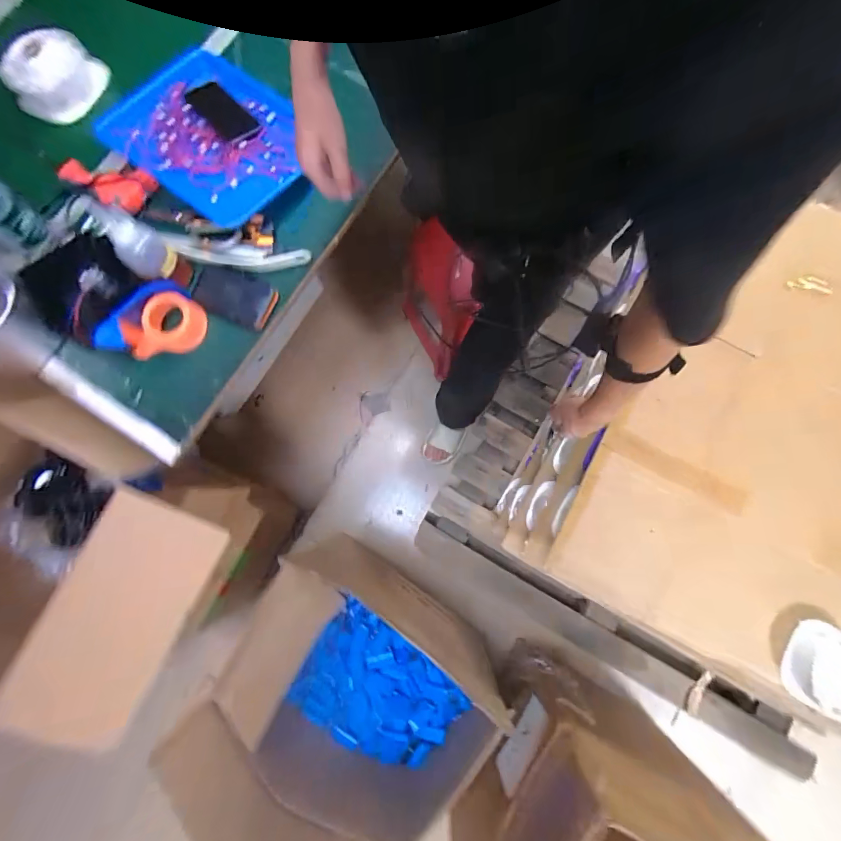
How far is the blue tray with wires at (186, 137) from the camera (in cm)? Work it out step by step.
Edges: (145, 82), (289, 187)
True span across the line of sight ≈ 30.1 cm
Span in pixels = √((289 − 145)² + (187 − 82)²) = 178 px
Focal length ≈ 400 px
Distance from the camera = focal length × true span ÷ span in pixels = 400 × 30.1 ÷ 178 = 67.6 cm
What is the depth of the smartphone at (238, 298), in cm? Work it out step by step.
Edges: (191, 278), (273, 311)
True span across the line of sight ≈ 14.0 cm
Span in pixels = √((273 − 191)² + (311 − 278)²) = 88 px
Distance from the camera = focal length × true span ÷ span in pixels = 400 × 14.0 ÷ 88 = 63.6 cm
